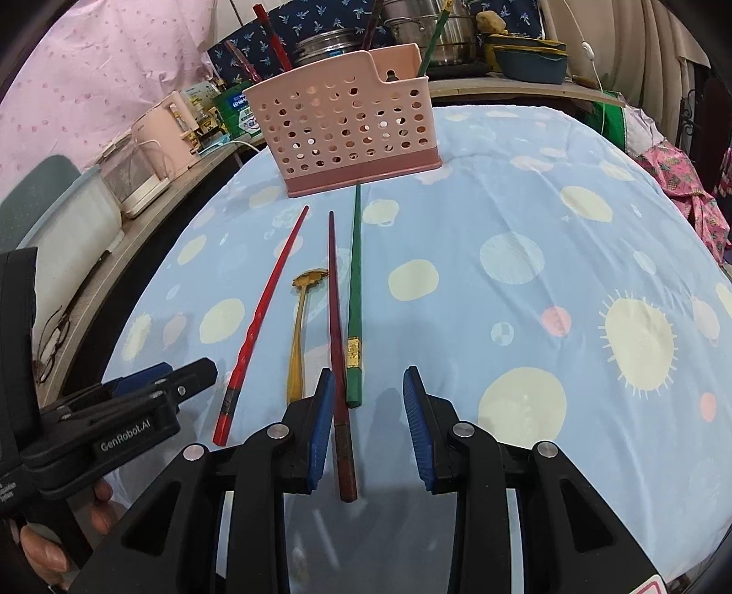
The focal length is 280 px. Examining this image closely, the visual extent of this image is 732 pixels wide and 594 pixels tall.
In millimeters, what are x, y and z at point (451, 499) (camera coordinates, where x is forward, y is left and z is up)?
(100, -37, -85)

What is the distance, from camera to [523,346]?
13.4cm

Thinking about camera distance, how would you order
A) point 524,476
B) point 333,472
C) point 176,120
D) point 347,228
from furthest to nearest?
point 176,120 → point 347,228 → point 333,472 → point 524,476

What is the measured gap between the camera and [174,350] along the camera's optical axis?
8.15 inches

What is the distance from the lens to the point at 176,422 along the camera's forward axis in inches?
3.85

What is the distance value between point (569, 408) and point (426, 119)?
27.8 cm

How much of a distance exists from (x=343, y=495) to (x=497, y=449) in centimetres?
7.9

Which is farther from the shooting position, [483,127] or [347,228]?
[483,127]

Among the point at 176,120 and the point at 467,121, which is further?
the point at 176,120

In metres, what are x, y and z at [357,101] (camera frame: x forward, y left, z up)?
(0.223, 0.010, 0.200)

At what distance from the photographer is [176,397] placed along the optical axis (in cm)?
12.4

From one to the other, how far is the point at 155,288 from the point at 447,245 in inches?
13.78

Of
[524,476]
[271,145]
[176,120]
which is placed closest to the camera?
[524,476]

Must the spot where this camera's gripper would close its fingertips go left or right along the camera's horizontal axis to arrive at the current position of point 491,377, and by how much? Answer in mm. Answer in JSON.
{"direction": "right", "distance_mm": 61}

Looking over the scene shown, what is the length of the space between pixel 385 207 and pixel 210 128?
1.020 meters

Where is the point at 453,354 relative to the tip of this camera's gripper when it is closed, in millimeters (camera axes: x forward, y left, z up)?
(15, -44, 12)

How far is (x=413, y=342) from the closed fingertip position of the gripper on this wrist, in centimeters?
3.9

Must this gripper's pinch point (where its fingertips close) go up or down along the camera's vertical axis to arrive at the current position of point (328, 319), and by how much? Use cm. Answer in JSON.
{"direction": "up", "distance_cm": 2.9}

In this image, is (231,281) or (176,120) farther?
(176,120)

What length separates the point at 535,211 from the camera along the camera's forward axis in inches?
7.57

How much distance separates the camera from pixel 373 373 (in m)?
0.149

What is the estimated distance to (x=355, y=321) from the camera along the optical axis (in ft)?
0.554

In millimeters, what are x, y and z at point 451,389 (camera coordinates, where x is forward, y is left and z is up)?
(133, -41, -41)

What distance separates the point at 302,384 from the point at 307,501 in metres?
0.067

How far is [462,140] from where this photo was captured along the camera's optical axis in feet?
1.007

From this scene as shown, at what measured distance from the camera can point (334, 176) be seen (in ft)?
0.947

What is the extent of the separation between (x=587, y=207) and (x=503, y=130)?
8.36 inches
